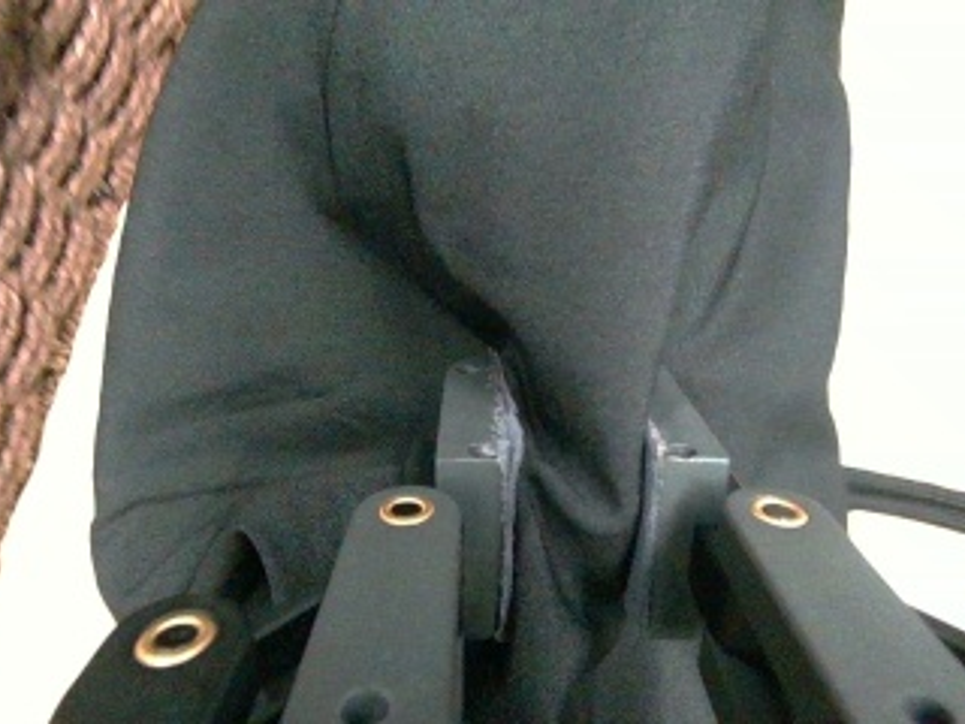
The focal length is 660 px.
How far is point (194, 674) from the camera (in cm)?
5.2
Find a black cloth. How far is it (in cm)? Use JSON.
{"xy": [532, 179], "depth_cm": 8.0}
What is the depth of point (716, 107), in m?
0.08
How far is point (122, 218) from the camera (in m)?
0.18
